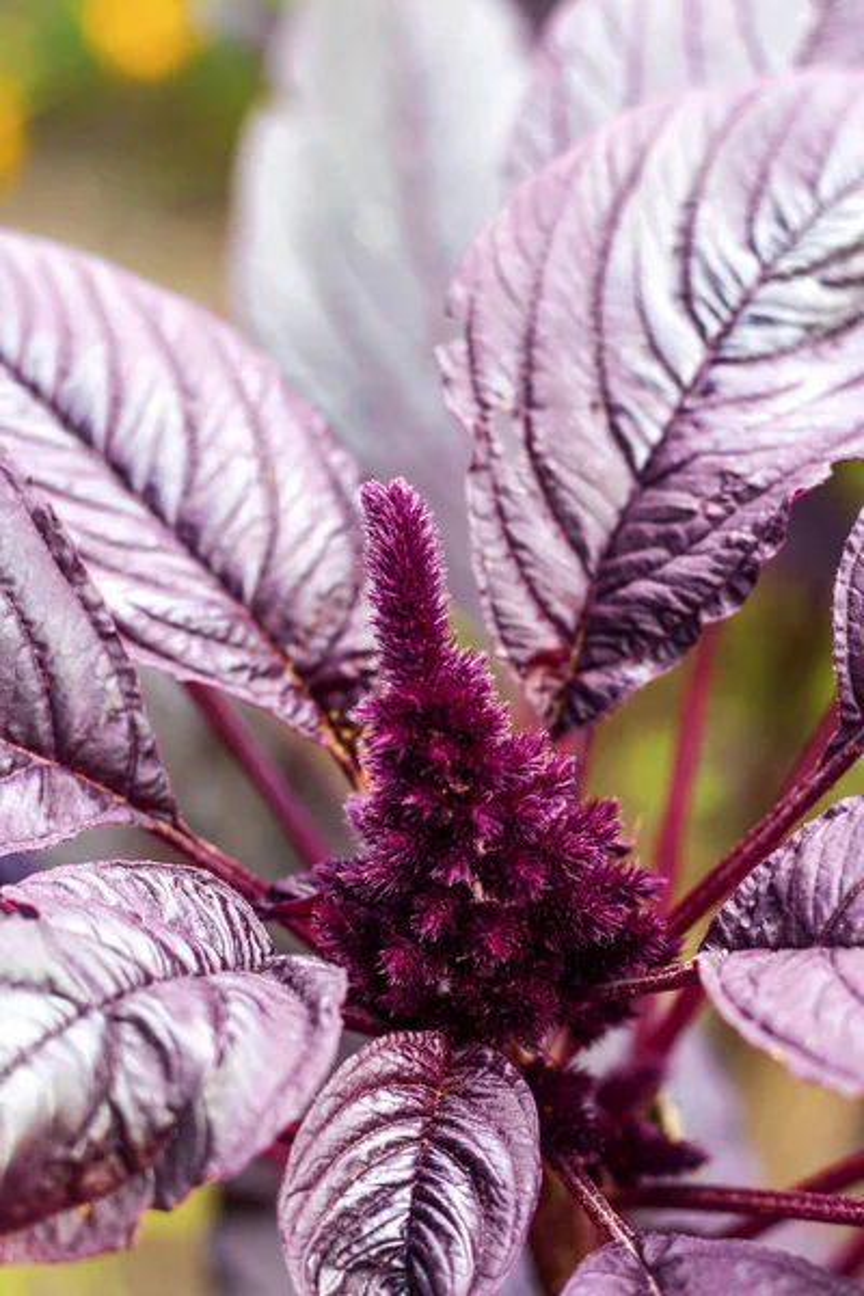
point (783, 916)–the fuzzy flower cluster seen at (471, 837) distance (metres): 0.048
point (649, 381) or the fuzzy flower cluster seen at (471, 837) farther away: point (649, 381)
sensor-to-point (644, 556) distance (metres): 0.351
point (649, 381) distance from point (644, 556) (metres): 0.031
point (783, 916)/point (845, 264) closer to camera: point (783, 916)
